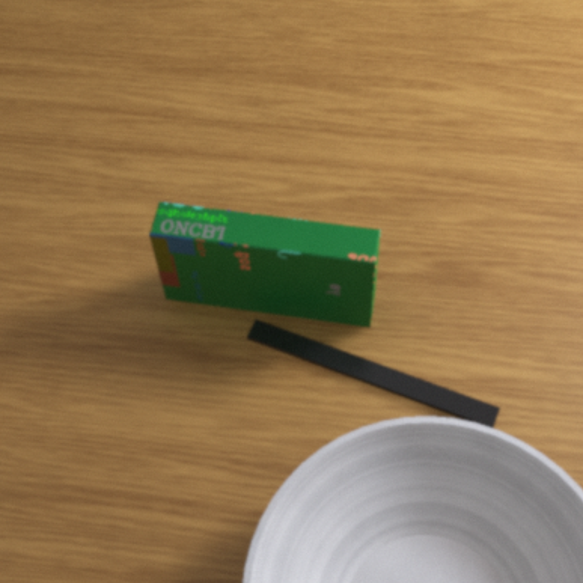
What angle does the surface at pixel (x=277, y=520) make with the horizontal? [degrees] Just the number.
54
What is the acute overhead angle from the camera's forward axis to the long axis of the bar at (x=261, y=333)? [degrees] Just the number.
64
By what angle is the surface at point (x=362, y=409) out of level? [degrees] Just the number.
0
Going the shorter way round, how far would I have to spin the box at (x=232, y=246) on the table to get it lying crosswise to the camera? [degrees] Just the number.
10
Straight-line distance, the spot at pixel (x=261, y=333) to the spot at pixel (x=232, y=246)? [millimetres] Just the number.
64
